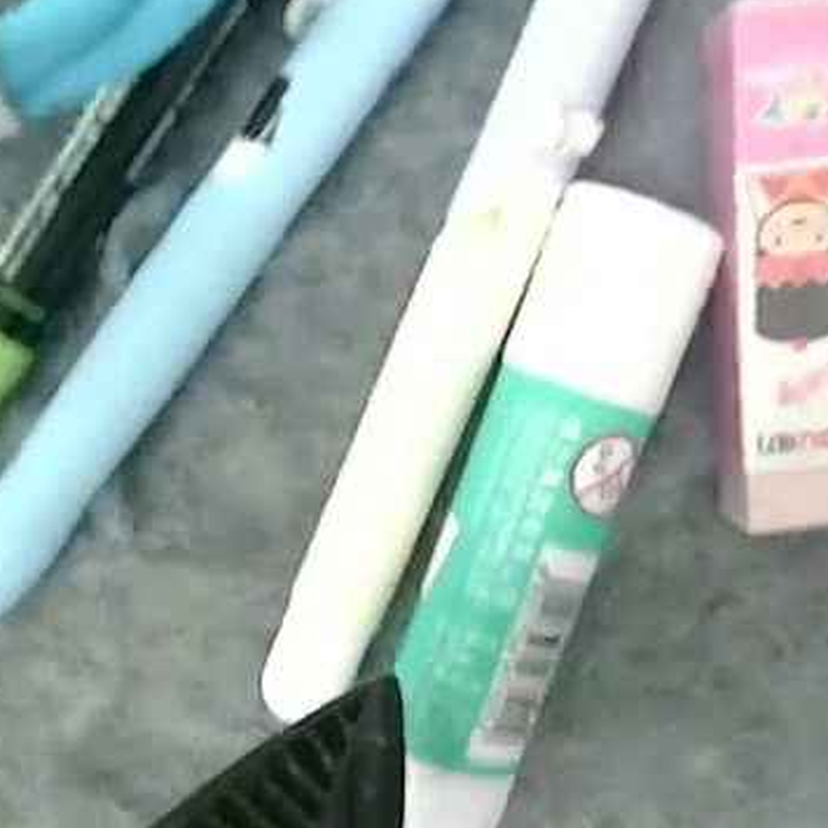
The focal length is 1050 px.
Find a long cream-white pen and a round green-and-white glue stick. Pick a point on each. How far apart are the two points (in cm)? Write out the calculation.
Long cream-white pen: pixel (450, 342), depth ≈ 13.4 cm
Round green-and-white glue stick: pixel (539, 529), depth ≈ 13.2 cm
Offset across the image ≈ 2.6 cm
Depth offset = 13.4 − 13.2 = 0.2 cm
Distance = √(offset across the image² + depth offset²) = √(2.6² + 0.2²) = 2.6 cm
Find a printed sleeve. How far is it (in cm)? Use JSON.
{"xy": [796, 258], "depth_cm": 12.5}
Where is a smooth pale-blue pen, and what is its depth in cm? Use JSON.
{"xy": [169, 267], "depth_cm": 13.1}
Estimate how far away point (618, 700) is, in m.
0.15
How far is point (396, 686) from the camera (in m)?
0.12
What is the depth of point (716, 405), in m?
0.14
